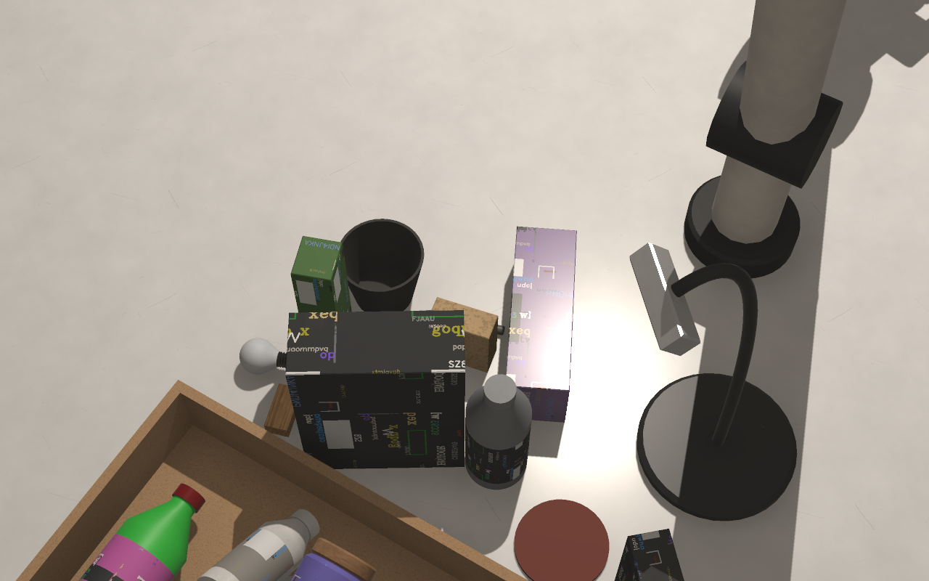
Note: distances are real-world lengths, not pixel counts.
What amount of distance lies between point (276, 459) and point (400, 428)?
0.13 meters

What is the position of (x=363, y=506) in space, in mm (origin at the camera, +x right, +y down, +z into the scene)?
(-97, 207, 1254)

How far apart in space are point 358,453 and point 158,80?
58.1cm

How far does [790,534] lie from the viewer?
4.253ft

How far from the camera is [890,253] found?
57.92 inches

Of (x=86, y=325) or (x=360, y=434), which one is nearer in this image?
(x=360, y=434)

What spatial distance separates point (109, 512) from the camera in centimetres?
127.5

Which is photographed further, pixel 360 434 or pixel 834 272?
pixel 834 272

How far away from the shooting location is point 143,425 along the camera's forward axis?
1273mm

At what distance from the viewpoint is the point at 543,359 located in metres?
1.32

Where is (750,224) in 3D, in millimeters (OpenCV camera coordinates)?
(307, -70, 1405)

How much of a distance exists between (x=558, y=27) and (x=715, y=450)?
60.4cm

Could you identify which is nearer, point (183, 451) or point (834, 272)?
point (183, 451)

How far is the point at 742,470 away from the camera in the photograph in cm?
131.2

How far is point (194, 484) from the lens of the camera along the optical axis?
51.93 inches

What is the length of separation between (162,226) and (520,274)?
1.385 ft

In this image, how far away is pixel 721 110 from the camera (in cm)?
128.9
